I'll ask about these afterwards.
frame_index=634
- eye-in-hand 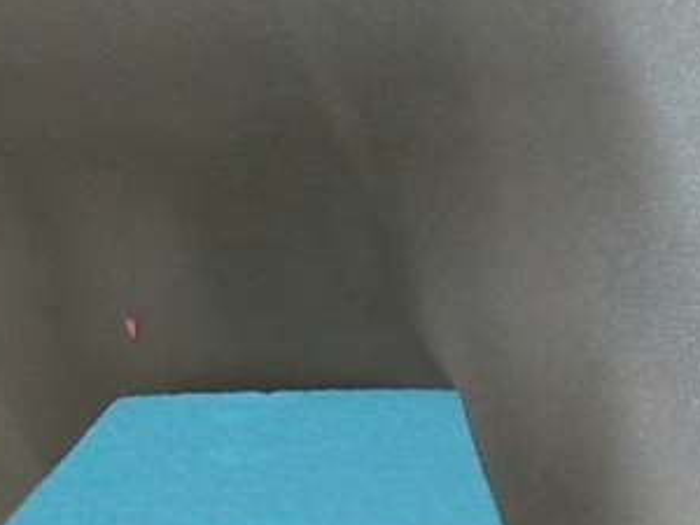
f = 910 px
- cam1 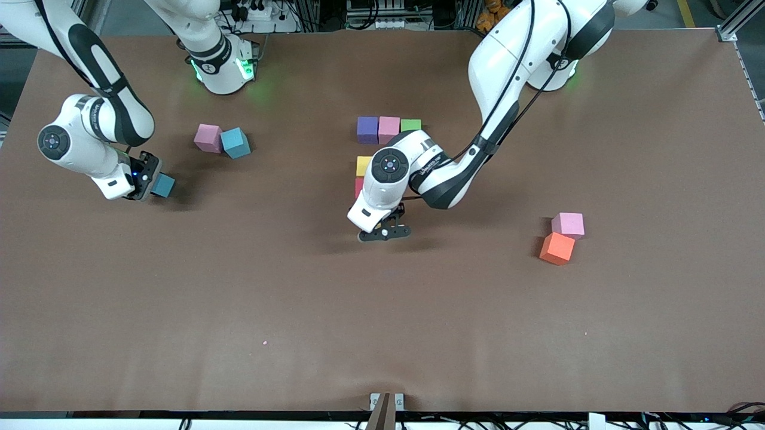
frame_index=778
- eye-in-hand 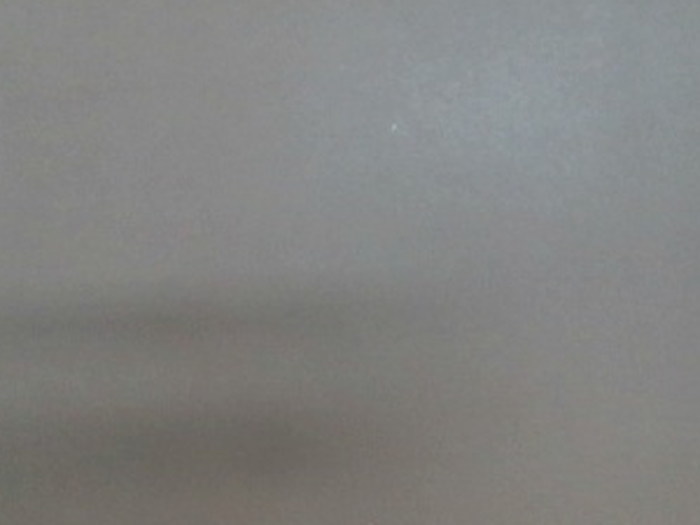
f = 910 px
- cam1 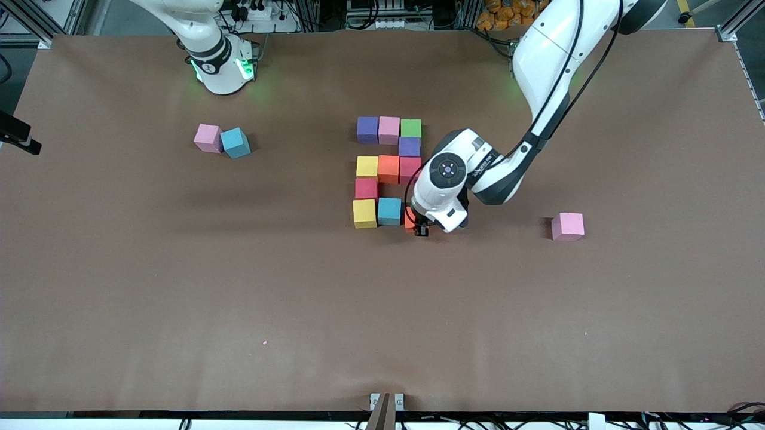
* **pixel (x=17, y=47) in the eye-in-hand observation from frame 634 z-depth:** 155 mm
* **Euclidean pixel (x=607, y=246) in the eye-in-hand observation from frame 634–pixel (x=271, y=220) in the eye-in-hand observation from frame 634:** 55 mm
